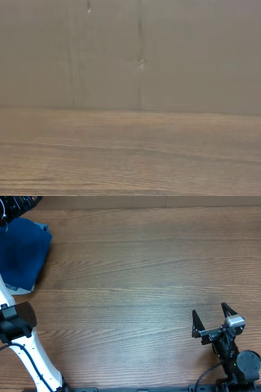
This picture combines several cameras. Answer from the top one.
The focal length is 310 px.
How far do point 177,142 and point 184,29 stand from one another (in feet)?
0.70

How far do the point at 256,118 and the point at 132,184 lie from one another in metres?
0.30

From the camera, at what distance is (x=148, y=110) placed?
2.130 feet

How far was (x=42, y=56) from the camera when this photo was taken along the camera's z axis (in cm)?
64.8

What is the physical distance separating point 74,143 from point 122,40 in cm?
22.4

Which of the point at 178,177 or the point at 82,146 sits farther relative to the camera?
the point at 82,146

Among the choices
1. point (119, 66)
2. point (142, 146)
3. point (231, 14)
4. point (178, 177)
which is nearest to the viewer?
point (178, 177)

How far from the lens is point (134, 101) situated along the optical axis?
2.124 ft

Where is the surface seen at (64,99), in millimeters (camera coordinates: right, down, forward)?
(-148, 3, 674)

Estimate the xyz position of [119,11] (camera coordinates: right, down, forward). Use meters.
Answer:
(-0.023, -0.163, 0.594)

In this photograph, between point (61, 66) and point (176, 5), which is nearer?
point (176, 5)

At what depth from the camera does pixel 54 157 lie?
0.48 meters

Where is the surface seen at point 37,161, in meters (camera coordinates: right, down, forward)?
(-0.151, 0.102, 0.475)

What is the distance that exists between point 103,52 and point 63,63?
91 mm

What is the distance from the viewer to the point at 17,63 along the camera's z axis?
66.3 centimetres

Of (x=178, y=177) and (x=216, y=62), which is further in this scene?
(x=216, y=62)

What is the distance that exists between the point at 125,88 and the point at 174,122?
126 mm

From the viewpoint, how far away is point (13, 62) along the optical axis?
2.177ft

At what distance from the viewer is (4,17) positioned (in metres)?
0.63

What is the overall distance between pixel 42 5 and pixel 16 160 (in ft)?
1.04

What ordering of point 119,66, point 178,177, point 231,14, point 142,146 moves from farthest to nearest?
point 119,66, point 231,14, point 142,146, point 178,177

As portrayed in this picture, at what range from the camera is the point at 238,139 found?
525 millimetres

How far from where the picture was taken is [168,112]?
0.64 metres
